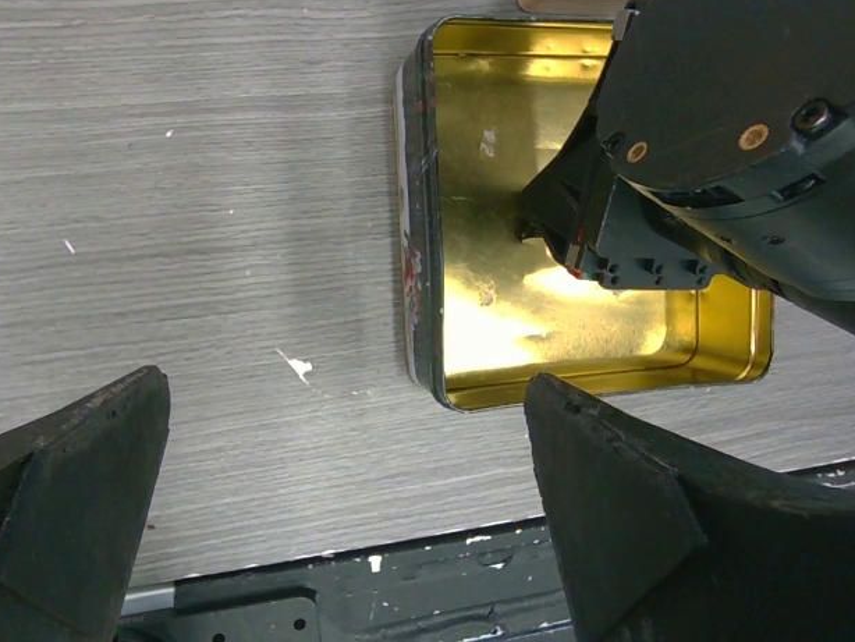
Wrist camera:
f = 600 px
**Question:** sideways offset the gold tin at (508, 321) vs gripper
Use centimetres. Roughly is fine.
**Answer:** right 8cm

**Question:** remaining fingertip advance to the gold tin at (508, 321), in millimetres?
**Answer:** ~117mm

